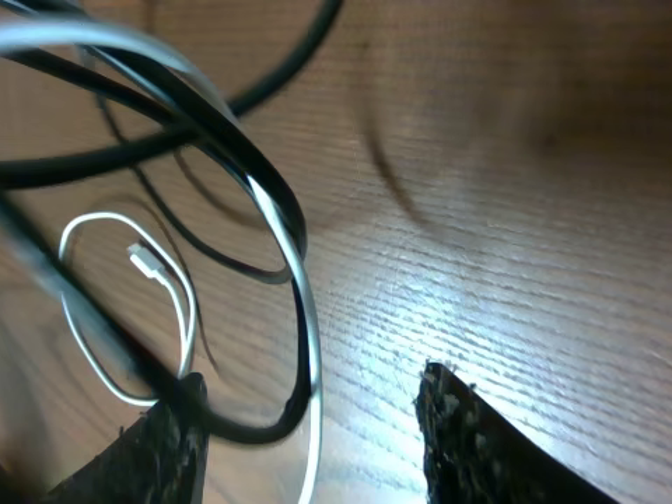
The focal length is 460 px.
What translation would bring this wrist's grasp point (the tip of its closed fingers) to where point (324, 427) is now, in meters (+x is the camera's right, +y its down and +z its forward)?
(0.001, 0.045, 0.111)

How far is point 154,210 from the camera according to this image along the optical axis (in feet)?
0.78

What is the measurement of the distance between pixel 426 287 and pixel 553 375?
5.1 cm

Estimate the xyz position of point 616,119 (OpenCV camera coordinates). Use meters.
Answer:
(0.083, -0.039, 0.139)

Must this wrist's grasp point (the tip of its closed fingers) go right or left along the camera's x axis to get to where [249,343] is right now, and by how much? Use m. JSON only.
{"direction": "left", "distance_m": 0.035}

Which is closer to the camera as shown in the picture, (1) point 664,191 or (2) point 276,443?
(1) point 664,191

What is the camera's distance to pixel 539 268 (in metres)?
0.15

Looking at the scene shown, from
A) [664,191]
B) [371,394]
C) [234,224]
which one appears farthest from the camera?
[234,224]

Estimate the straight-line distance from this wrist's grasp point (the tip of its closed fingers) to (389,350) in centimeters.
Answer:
9.5

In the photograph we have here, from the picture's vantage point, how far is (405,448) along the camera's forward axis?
0.19m

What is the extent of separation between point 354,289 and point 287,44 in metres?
0.10

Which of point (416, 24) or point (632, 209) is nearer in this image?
point (632, 209)

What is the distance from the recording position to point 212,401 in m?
0.24

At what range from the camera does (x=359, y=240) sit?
184 millimetres

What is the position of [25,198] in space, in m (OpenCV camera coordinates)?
(-0.214, -0.037, 0.296)

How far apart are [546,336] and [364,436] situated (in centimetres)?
8.7

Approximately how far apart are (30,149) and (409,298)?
0.27 metres

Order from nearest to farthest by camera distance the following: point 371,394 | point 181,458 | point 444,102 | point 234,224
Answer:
point 181,458, point 444,102, point 371,394, point 234,224

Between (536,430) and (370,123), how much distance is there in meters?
0.13

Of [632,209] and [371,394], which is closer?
[632,209]

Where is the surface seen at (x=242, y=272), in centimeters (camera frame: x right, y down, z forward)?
(-4.5, 1.0, 21.5)

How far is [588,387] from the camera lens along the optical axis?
15.4cm

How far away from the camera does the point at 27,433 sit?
0.35 metres

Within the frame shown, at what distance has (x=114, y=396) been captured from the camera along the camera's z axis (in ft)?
0.92

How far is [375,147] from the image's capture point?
0.17 meters

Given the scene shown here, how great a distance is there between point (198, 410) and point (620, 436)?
0.14 m

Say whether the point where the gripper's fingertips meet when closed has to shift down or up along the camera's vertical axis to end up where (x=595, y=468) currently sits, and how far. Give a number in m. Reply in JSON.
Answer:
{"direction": "down", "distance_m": 0.037}
